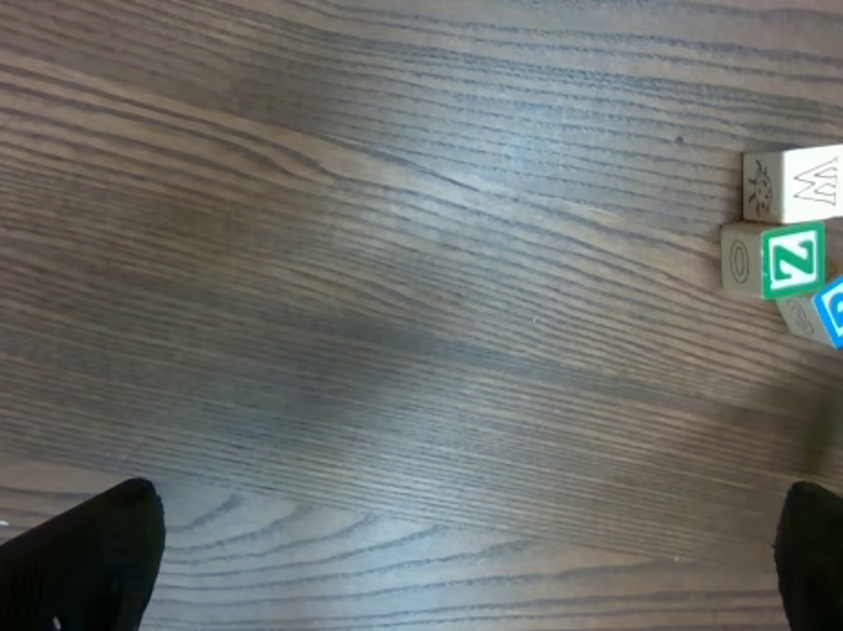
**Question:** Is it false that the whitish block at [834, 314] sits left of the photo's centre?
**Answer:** yes

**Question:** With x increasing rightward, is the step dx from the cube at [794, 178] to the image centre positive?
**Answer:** no

